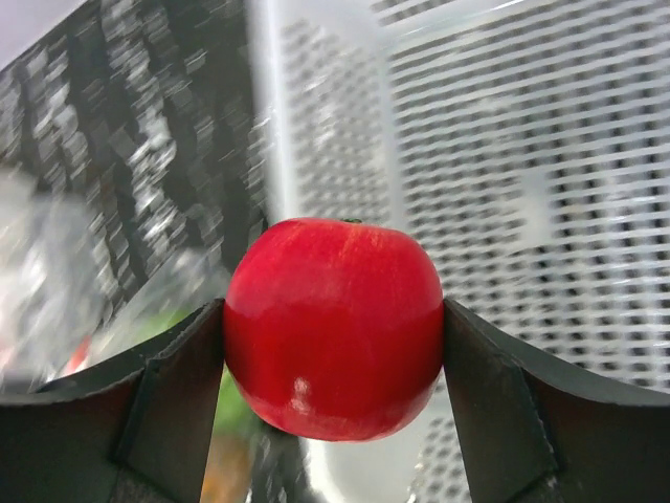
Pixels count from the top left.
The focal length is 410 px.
The red round fruit less wide than 2.7 cm?
No.
So how far away from us is the red round fruit in this picture? Round it.
~11 cm.
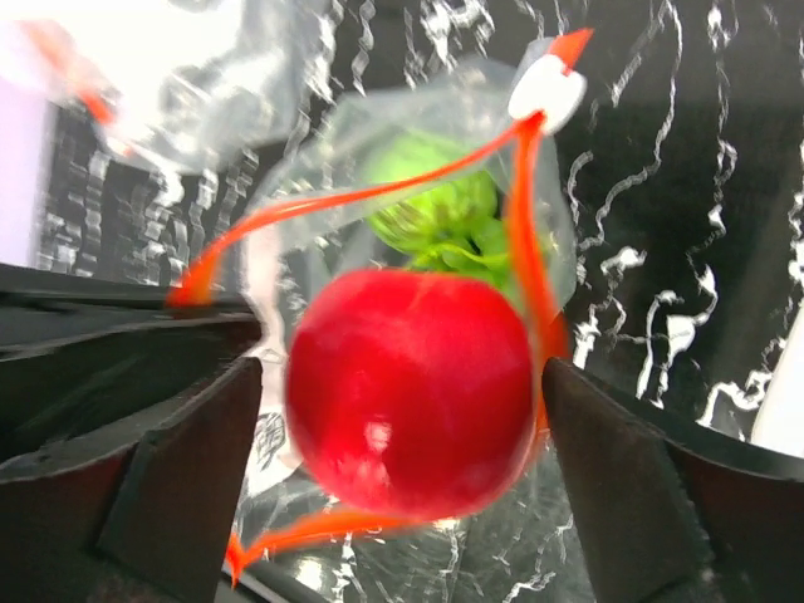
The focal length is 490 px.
So how far away from us is the red round fruit in this picture? Round it.
~12 cm.
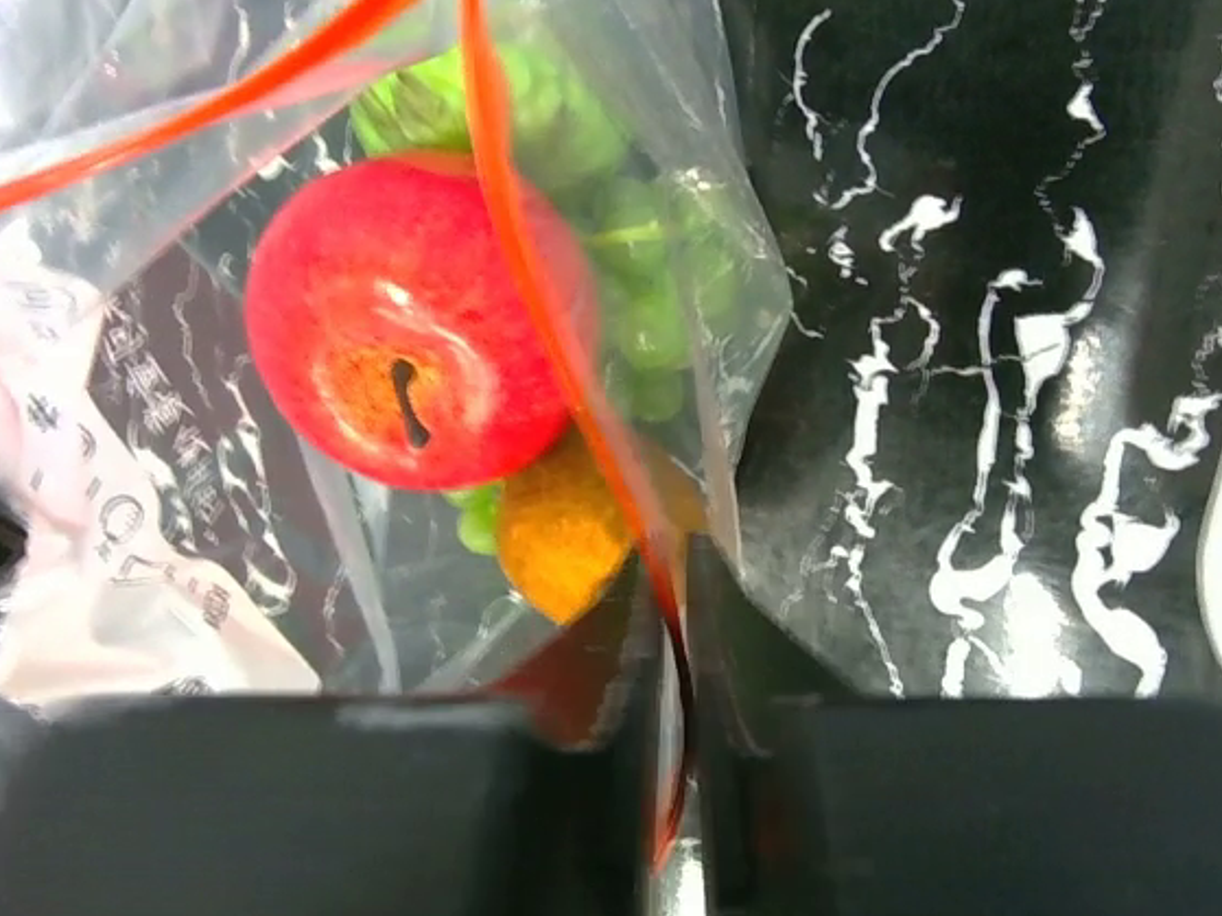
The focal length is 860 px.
So how far away from us is the red round fruit in this picture? Round it.
~17 cm.
